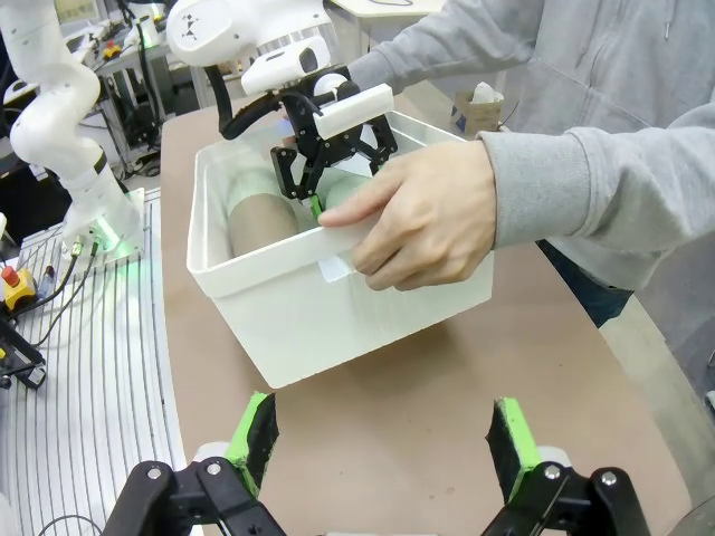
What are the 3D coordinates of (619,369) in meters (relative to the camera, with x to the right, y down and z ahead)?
(0.383, 0.124, 0.491)

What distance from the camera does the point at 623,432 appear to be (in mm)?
434

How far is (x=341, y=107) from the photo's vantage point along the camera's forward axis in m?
0.316

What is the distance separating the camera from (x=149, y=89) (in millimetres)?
1800

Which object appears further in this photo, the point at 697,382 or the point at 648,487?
the point at 697,382

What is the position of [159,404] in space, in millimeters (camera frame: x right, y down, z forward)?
(-343, 208, 612)

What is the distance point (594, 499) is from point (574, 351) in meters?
0.504

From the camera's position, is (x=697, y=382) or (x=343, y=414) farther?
(x=697, y=382)

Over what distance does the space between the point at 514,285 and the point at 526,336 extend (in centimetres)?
9.1

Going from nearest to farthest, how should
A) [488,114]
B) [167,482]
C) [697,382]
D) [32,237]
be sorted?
[167,482], [32,237], [697,382], [488,114]

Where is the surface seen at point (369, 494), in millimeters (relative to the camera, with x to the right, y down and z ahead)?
(13, 238, 412)

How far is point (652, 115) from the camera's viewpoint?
1.173ft

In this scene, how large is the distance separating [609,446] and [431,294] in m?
0.336

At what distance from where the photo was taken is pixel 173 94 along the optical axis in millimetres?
2233

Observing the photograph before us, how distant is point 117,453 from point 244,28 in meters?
0.655

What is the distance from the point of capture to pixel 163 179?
2.467ft

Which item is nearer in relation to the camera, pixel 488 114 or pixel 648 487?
pixel 648 487

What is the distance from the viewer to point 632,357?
1432mm

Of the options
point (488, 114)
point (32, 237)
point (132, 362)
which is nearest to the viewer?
point (132, 362)

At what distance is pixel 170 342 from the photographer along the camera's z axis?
1.733 feet

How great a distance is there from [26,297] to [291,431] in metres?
0.761

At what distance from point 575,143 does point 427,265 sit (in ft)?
0.491

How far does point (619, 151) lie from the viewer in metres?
0.256
